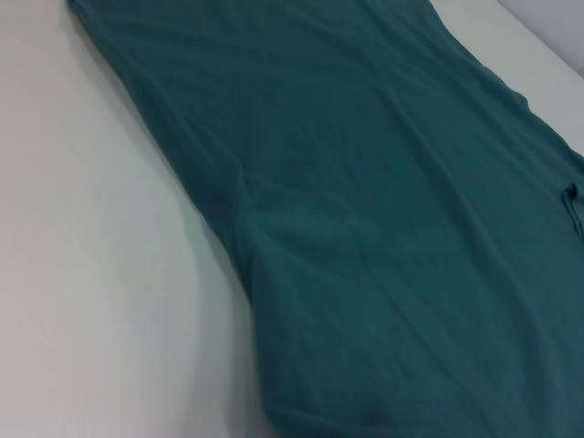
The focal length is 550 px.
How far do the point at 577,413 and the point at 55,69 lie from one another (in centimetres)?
35.6

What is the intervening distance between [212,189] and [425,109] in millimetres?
302

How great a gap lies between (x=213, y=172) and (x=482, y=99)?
0.414 m

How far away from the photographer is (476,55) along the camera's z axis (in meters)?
0.753

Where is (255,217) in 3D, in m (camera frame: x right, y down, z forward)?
(-0.016, -0.003, 0.297)

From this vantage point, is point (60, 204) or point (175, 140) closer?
point (60, 204)

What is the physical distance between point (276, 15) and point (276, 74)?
0.119 meters

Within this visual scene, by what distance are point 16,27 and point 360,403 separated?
29.3 cm

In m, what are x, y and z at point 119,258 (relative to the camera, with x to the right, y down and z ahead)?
(-0.074, 0.016, 0.251)

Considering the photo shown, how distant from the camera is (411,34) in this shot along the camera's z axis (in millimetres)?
680

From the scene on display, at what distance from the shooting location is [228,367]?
23.6cm

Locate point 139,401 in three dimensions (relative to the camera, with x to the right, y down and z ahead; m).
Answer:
(-0.055, 0.067, 0.209)

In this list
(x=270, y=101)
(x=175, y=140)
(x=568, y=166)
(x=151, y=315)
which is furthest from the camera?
(x=568, y=166)

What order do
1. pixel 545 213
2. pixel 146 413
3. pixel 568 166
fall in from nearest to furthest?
1. pixel 146 413
2. pixel 545 213
3. pixel 568 166

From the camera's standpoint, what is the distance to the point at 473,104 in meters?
0.596

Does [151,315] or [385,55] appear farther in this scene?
[385,55]

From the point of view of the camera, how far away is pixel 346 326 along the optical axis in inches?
10.88

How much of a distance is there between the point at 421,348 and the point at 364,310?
0.035 metres

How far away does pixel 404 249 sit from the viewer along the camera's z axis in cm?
34.9

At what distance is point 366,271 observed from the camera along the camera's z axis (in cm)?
31.5

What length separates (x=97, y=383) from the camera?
0.679ft

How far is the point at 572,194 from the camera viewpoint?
0.533 meters

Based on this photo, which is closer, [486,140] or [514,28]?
[486,140]
